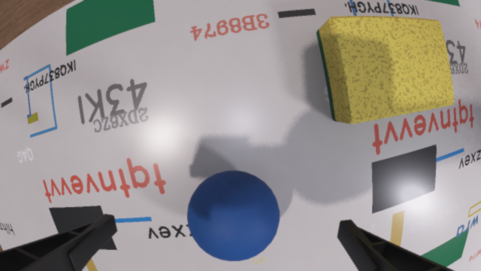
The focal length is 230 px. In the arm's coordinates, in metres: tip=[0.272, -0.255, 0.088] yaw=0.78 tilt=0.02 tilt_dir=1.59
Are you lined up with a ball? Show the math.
Ball: at (233, 215)
Spot straight below the gripper: (225, 215)
Gap right in the image ≈ 0.004 m
Gap up in the image ≈ -0.001 m
Image right, in the arm's axes = (cos(yaw), sin(yaw)) = (cos(0.78), sin(0.78)) = (0.711, 0.703)
Image up, in the arm's axes = (-sin(yaw), cos(yaw)) = (-0.703, 0.711)
Move = gap right * image right + gap up * image up = 0.004 * (0.711, 0.703) + (-0.001) * (-0.703, 0.711) = (0.004, 0.002) m
Goal = tip + move = (0.272, -0.255) + (0.004, 0.002) = (0.276, -0.253) m
Length of the move = sqrt(0.004^2 + 0.002^2) = 0.004 m
Lined up (within 0.02 m)? 0.004 < 0.02, so yes
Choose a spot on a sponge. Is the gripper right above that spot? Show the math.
Sponge: at (384, 66)
Spot straight below the gripper: (225, 215)
Gap right in the image ≈ 0.099 m
Gap up in the image ≈ 0.080 m
Image right, in the arm's axes = (cos(yaw), sin(yaw)) = (cos(0.78), sin(0.78)) = (0.711, 0.703)
Image up, in the arm's axes = (-sin(yaw), cos(yaw)) = (-0.703, 0.711)
Move = gap right * image right + gap up * image up = 0.099 * (0.711, 0.703) + 0.080 * (-0.703, 0.711) = (0.014, 0.126) m
Goal = tip + move = (0.272, -0.255) + (0.014, 0.126) = (0.286, -0.129) m
Length of the move = sqrt(0.014^2 + 0.126^2) = 0.127 m
Lined up (within 0.02 m)? 0.127 >= 0.02, so no
